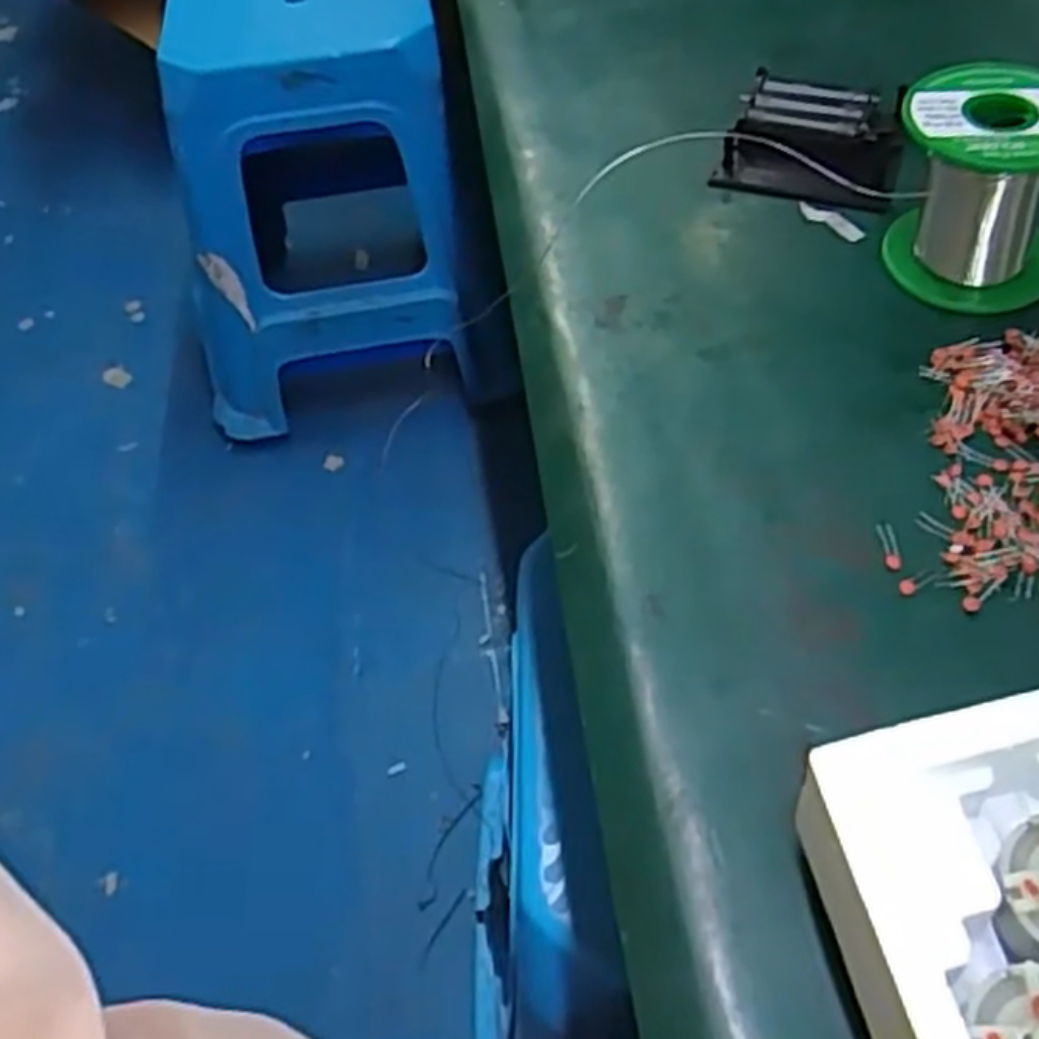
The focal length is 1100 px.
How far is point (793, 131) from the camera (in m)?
0.496
